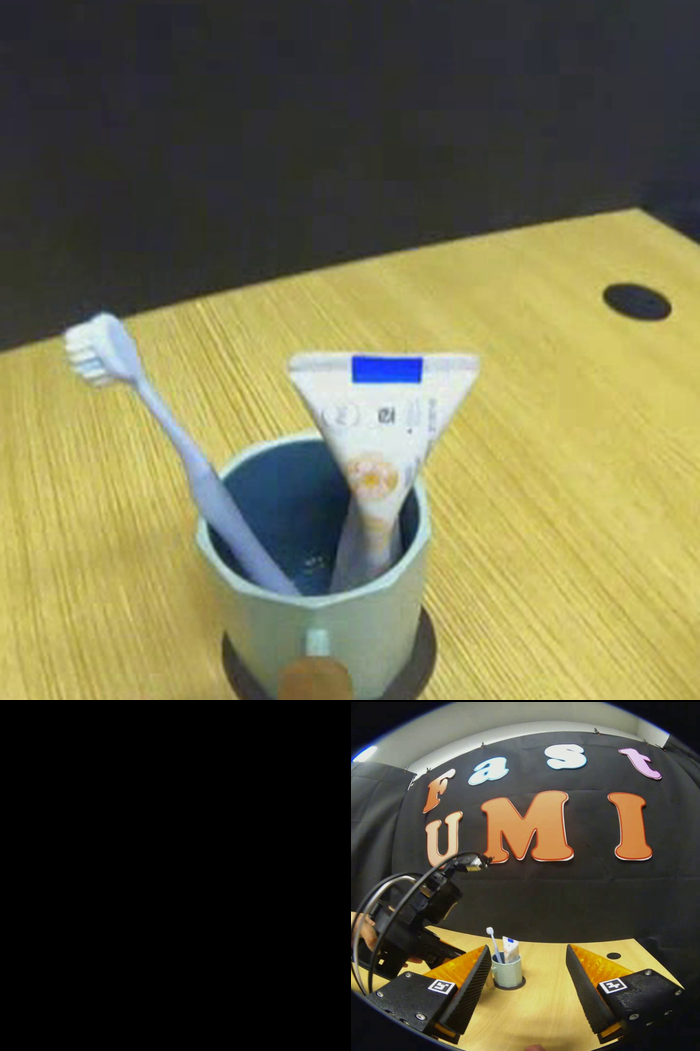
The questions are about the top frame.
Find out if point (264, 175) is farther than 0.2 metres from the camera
Yes.

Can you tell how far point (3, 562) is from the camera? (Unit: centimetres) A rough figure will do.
35 centimetres.

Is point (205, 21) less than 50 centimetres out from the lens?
Yes.

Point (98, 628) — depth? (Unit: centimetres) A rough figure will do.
32 centimetres.

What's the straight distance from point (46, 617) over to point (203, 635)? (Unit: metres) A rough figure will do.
0.09 metres.

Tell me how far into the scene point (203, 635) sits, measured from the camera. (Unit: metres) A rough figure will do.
0.32 metres.

